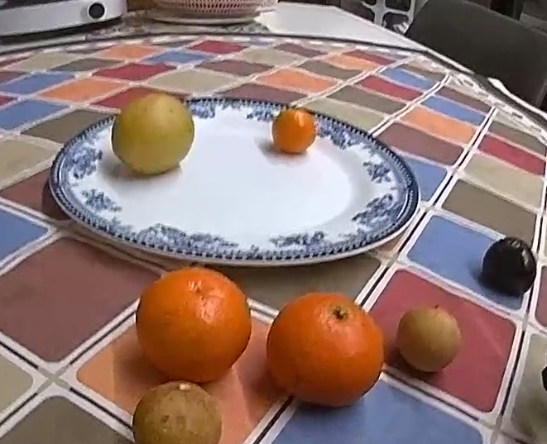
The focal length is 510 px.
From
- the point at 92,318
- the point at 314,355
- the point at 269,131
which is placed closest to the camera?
the point at 314,355

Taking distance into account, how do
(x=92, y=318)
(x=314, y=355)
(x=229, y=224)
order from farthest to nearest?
(x=229, y=224), (x=92, y=318), (x=314, y=355)

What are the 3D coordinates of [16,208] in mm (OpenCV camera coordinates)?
(-145, -14, 267)

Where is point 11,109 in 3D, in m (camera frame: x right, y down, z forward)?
(-0.231, -0.116, 0.419)

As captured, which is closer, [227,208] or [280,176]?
[227,208]

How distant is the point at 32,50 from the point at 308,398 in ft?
2.20

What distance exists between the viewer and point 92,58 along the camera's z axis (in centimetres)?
58.3

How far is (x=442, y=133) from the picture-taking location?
453mm

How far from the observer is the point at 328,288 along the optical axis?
231 millimetres

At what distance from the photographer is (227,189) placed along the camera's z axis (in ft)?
0.97

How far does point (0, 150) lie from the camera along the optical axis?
0.34 metres

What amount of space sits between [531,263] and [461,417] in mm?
107

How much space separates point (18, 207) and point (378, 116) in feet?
1.04

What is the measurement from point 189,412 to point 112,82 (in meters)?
0.43

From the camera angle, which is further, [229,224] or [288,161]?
[288,161]

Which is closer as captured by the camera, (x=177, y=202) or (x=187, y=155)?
(x=177, y=202)

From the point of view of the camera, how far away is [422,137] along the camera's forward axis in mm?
431

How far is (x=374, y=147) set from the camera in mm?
351

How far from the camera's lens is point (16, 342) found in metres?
0.18

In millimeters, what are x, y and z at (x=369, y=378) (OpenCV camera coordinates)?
(33, 51, 163)

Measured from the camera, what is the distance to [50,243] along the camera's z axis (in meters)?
0.24

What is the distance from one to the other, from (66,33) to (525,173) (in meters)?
0.67

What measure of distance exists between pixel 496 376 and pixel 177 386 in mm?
137
